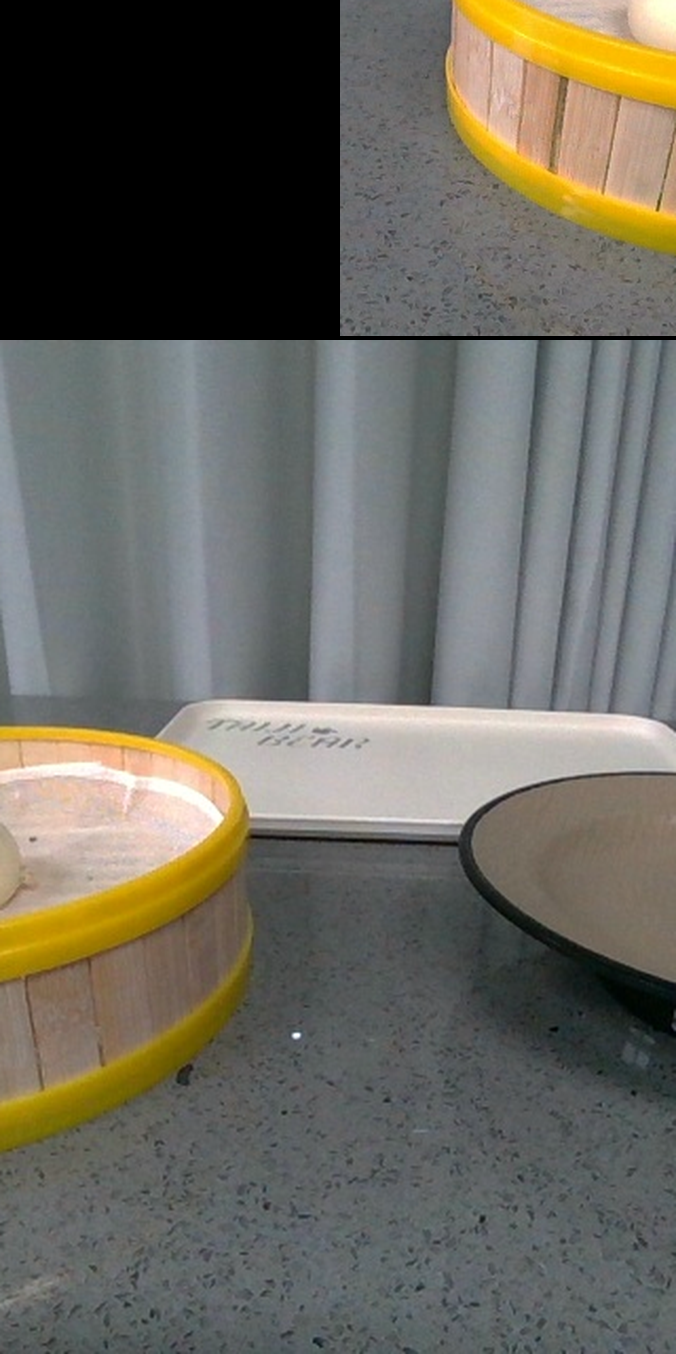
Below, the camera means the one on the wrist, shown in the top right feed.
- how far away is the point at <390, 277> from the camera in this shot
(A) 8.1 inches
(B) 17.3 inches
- A
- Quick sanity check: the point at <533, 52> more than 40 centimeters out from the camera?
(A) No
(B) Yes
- A
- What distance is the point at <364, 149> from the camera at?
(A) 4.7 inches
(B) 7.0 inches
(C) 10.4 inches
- C
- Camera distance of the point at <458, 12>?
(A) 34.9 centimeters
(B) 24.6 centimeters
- B
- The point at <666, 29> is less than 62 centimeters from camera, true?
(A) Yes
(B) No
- A
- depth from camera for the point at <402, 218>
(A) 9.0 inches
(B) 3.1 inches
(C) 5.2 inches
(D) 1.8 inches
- A
